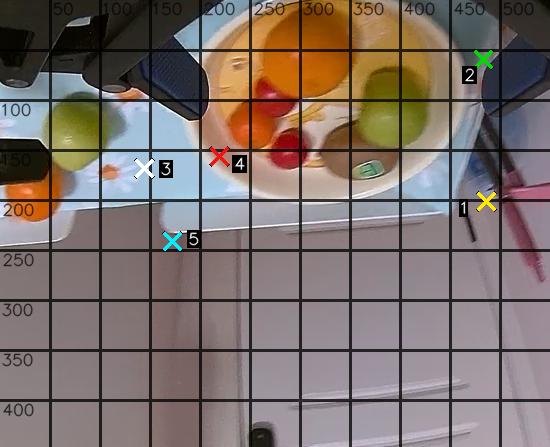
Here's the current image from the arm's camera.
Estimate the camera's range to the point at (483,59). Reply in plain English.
Maybe 262 mm.
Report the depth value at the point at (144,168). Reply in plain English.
About 399 mm.
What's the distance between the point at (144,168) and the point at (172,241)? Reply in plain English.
Close to 1005 mm.
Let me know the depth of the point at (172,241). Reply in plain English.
Looks like 1378 mm.
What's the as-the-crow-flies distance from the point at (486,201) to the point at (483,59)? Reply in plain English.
approx 1259 mm
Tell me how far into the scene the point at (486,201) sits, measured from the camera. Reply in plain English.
It's roughly 1385 mm from the lens.
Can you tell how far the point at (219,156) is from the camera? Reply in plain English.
Looks like 348 mm.
